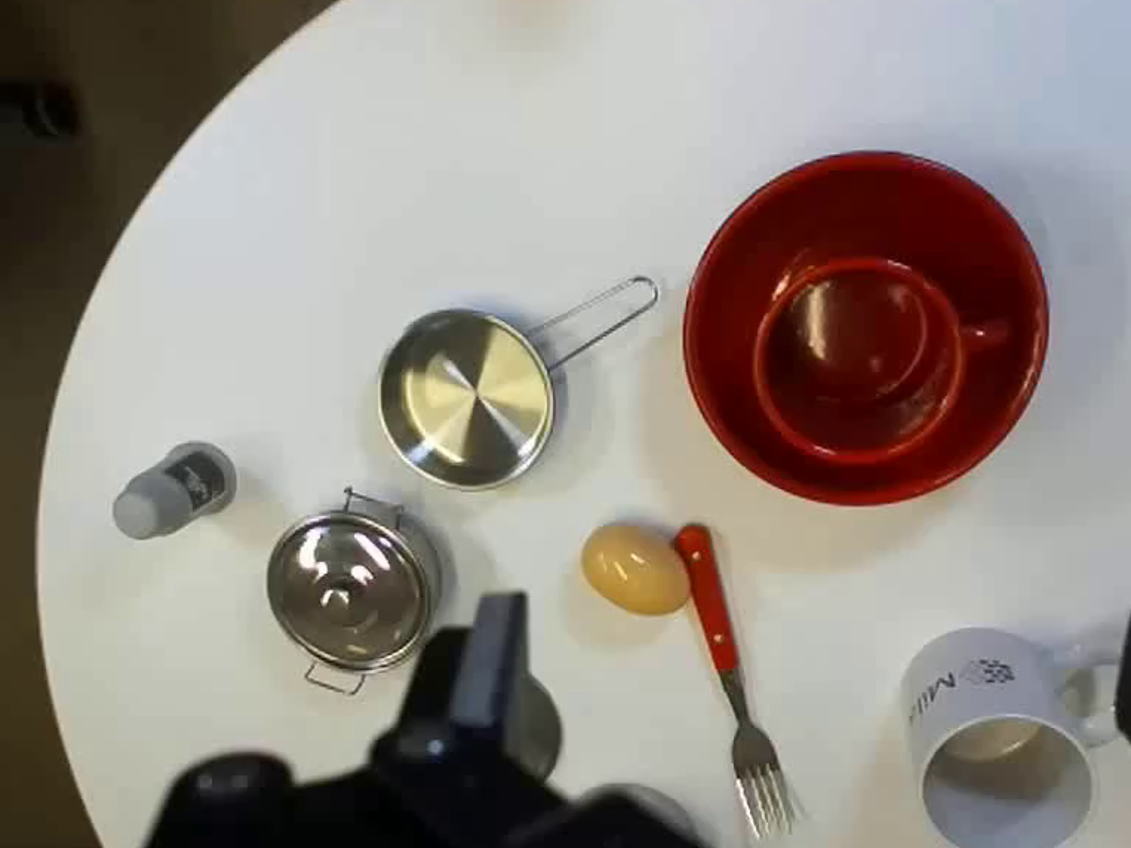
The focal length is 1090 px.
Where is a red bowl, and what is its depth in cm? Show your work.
Position in the image: (867, 181)
Edges: (684, 329), (1047, 329)
Size in pixels = 1047 - 684 = 363 px
True size ≈ 16.2 cm
Depth = focal length × true size / size in pixels = 1090 × 16.2 / 363 = 48.6 cm
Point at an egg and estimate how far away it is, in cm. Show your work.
Position in the image: (638, 568)
Edges: (581, 549), (690, 589)
Size in pixels = √((690 - 581)² + (589 - 549)²) = 116 px
True size ≈ 6.2 cm
Depth = focal length × true size / size in pixels = 1090 × 6.2 / 116 = 58.3 cm
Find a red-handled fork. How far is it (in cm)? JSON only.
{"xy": [712, 604], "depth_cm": 59.7}
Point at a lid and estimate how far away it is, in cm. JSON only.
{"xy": [544, 730], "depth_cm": 65.0}
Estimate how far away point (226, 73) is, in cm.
137.3
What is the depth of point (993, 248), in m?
0.490
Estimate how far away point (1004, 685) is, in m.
0.522
